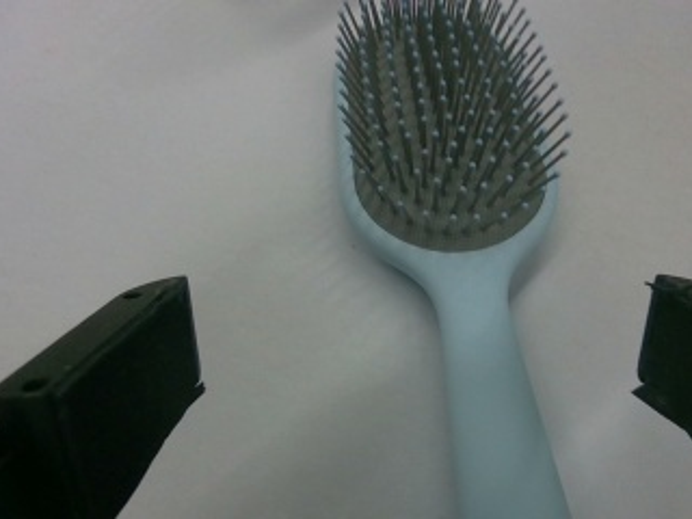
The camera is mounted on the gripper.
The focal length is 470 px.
Relative to the camera, is the spot at (559, 57) farther off than the spot at (626, 448)?
Options: No | Yes
Yes
If I'm looking through this camera, how far away is the spot at (520, 258)?
Options: 6.7 cm | 14.3 cm
14.3 cm
What's the range from the camera to the spot at (375, 169)?
Options: 6.4 cm | 30.8 cm | 14.0 cm
14.0 cm
